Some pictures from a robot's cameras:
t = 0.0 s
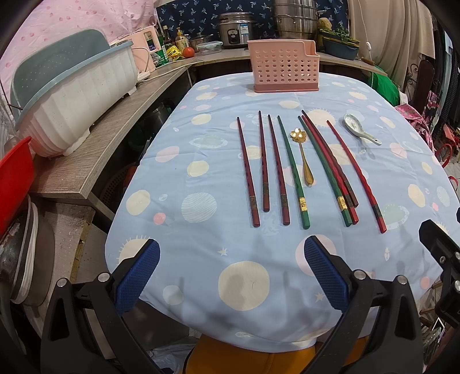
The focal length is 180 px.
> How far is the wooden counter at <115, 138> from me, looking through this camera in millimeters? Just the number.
268
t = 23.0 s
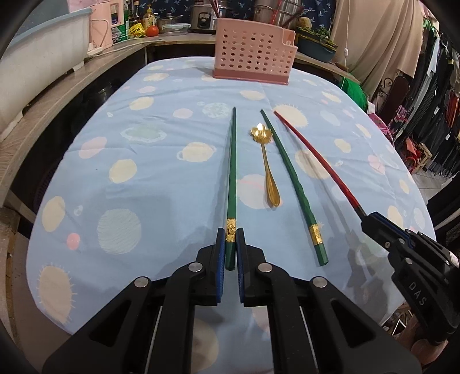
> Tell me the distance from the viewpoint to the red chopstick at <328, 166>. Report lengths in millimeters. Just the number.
184
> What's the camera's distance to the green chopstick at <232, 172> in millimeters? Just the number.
175
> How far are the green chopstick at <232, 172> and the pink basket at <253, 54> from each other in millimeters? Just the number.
299
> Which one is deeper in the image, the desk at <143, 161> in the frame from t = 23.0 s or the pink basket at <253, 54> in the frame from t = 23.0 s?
pink basket
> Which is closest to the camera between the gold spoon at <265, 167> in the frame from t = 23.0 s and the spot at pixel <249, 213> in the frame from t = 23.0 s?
spot at pixel <249, 213> in the frame from t = 23.0 s
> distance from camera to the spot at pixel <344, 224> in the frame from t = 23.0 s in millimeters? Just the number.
162
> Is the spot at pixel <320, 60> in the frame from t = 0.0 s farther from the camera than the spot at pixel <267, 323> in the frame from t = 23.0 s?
yes
